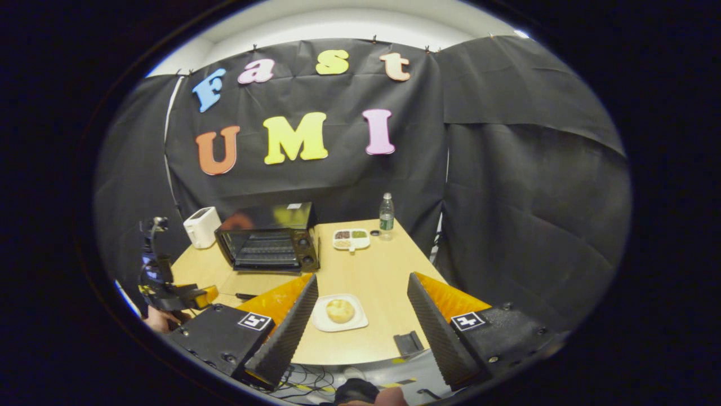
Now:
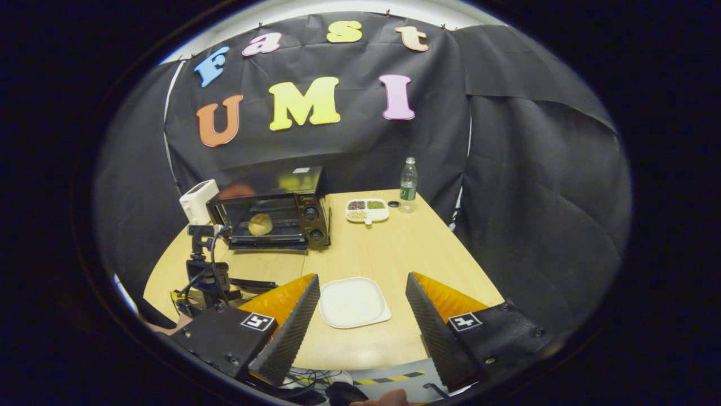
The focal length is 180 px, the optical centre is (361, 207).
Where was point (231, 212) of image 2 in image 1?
[234, 239]
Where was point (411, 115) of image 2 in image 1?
[391, 149]
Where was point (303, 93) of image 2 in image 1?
[294, 129]
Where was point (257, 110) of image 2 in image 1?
[253, 143]
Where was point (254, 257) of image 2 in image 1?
[256, 278]
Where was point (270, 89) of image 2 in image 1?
[264, 122]
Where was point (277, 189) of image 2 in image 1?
[275, 224]
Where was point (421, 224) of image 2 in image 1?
[399, 250]
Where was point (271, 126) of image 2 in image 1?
[266, 160]
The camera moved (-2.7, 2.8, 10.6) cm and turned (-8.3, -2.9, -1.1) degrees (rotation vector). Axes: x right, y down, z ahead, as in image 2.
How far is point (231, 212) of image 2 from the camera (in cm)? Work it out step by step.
Same point in image 1: (234, 239)
Lens distortion: too large to triangulate
Estimated depth ≈ 45.6 cm
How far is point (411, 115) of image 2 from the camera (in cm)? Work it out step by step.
Same point in image 1: (391, 149)
Lens distortion: too large to triangulate
Estimated depth ≈ 79.3 cm
